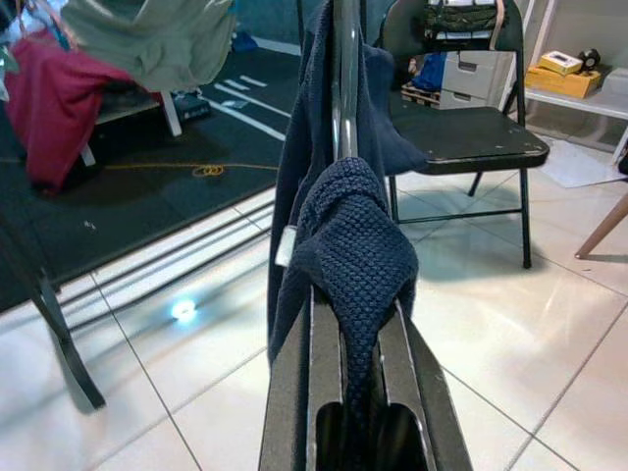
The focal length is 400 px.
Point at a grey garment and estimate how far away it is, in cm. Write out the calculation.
Position in the image: (173, 43)
Opposite edges: (78, 45), (230, 45)
Apparent span = 230 - 78 = 152 px
True span ≈ 28.1 cm
Distance = focal length × true span / apparent span = 400 × 28.1 / 152 = 73.9 cm
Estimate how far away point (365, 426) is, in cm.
7.1
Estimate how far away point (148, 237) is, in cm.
136.8
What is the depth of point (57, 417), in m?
0.874
